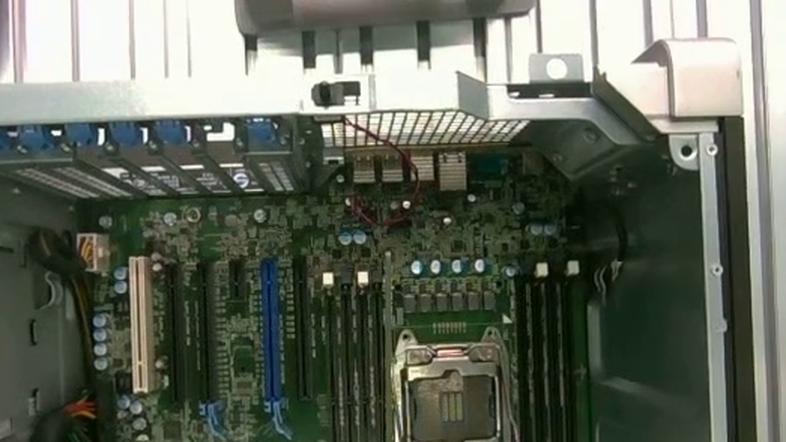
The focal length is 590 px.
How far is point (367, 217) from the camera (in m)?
0.389
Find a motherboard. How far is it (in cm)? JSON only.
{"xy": [283, 337], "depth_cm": 38.7}
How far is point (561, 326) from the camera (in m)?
0.390
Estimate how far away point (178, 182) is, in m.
0.341
